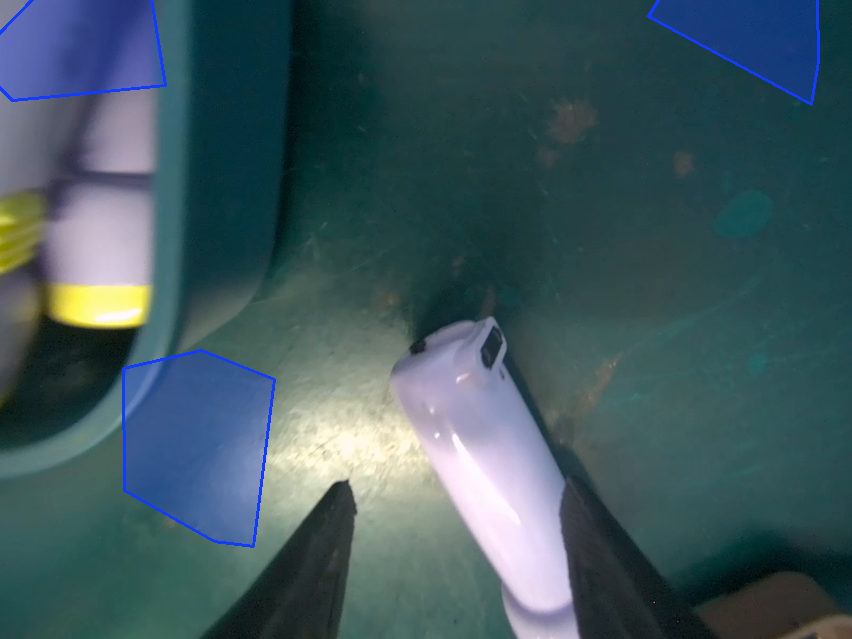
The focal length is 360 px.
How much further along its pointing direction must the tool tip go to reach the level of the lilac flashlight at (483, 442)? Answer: About 1.9 cm, forward only.
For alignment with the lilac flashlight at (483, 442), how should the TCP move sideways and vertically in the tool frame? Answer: Move the gripper 0.7 cm to the right and 0.5 cm up.
